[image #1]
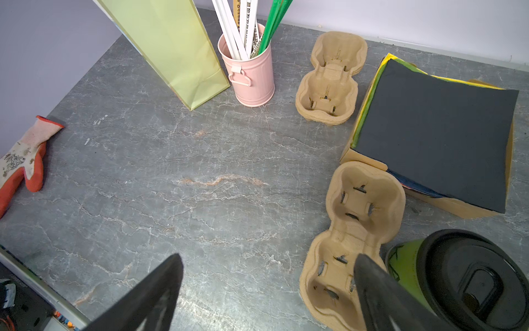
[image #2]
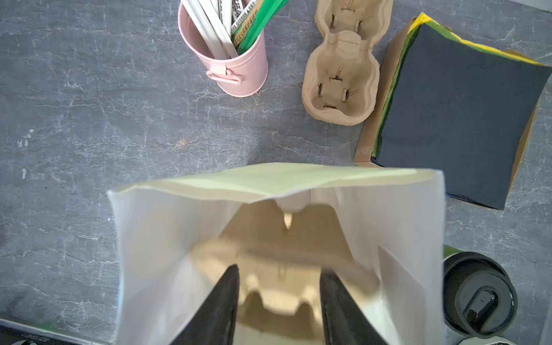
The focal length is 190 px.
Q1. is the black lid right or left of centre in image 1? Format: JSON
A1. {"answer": "right"}

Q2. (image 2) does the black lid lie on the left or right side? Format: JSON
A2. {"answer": "right"}

